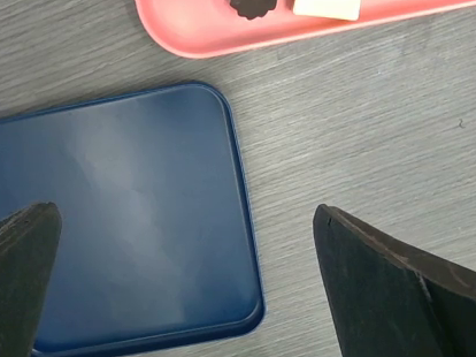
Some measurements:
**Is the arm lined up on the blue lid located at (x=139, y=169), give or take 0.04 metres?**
No

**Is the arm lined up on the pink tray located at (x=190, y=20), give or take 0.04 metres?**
Yes

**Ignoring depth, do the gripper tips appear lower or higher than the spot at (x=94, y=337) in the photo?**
Higher

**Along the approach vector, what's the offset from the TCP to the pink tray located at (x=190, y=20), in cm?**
Around 14.6 centimetres

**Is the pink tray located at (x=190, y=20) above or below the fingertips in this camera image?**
Above

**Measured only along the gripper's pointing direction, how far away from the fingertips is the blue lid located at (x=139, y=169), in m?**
Around 0.099 metres

